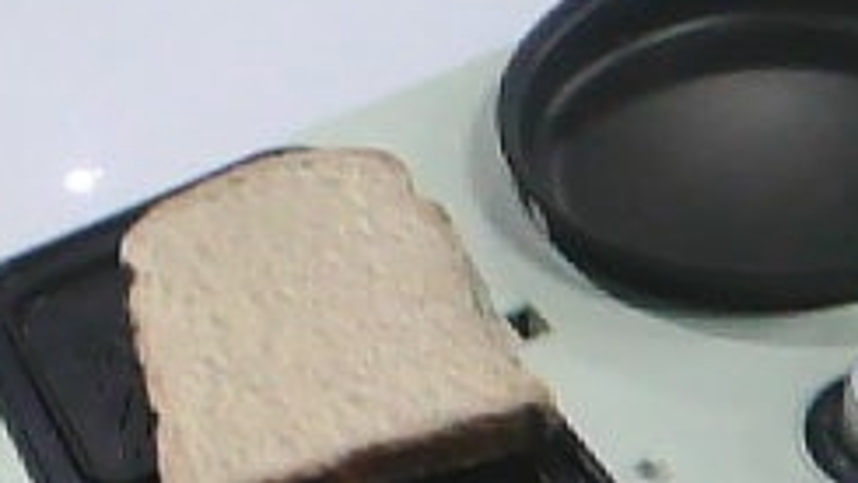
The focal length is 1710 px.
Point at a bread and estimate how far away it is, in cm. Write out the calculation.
Location: (327, 351)
Edges: (146, 376), (475, 278)
Size in pixels = sqrt((475 - 146)**2 + (376 - 278)**2) = 343 px
Physical size ~ 9.7 cm
Depth = focal length * physical size / size in pixels = 1710 * 9.7 / 343 = 48.4 cm
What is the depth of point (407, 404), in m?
0.456
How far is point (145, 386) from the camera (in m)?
0.506
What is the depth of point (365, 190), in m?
0.519
